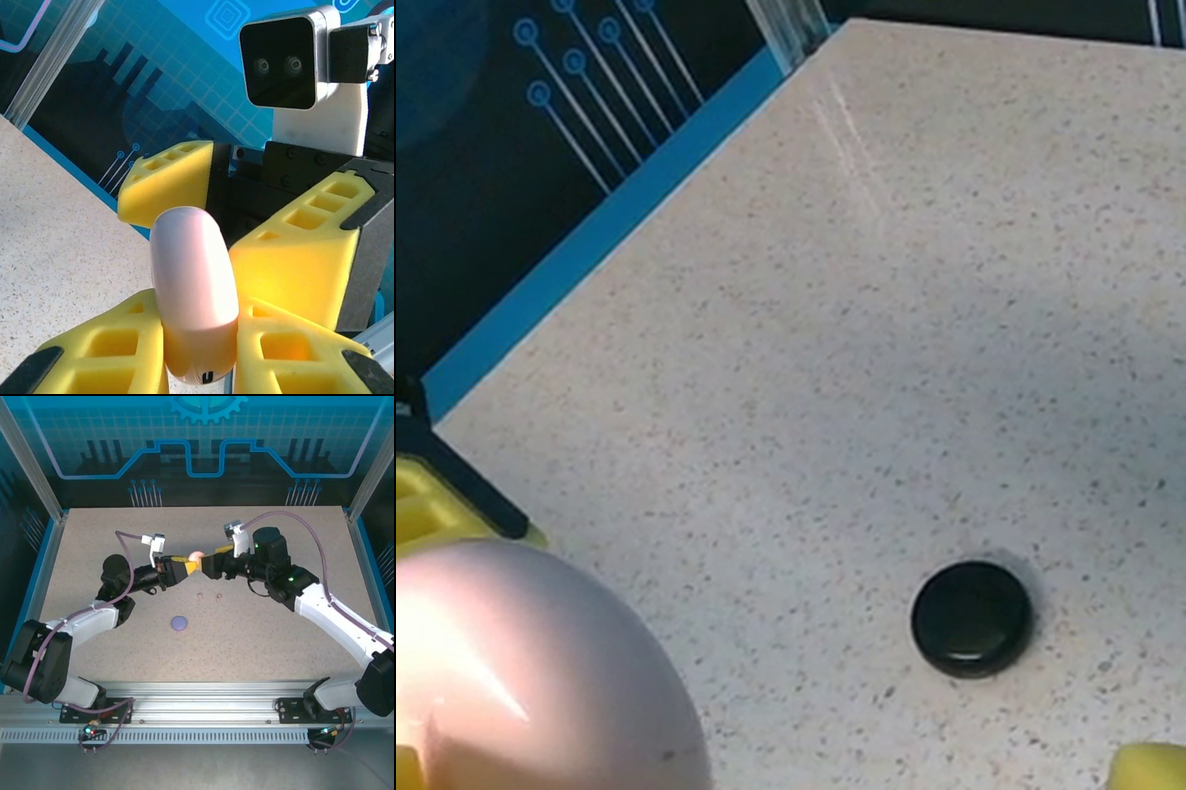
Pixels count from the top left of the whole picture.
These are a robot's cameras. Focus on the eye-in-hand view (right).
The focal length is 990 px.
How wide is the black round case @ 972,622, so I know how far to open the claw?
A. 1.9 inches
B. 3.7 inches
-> A
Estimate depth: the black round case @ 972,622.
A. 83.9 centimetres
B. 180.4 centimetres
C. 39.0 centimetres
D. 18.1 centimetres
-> C
